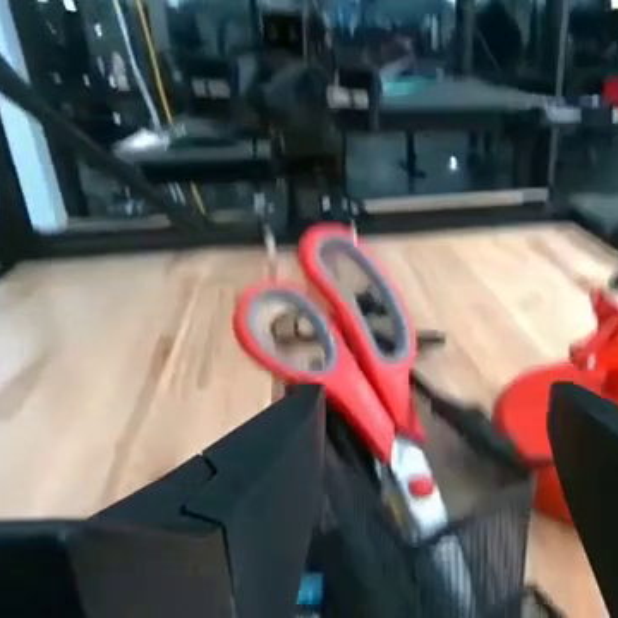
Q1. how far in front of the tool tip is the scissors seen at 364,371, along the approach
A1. 11.7 cm or so.

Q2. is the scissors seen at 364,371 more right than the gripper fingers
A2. no

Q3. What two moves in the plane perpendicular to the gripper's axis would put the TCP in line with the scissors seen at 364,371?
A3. It's 2.2 cm left and 5.2 cm down.

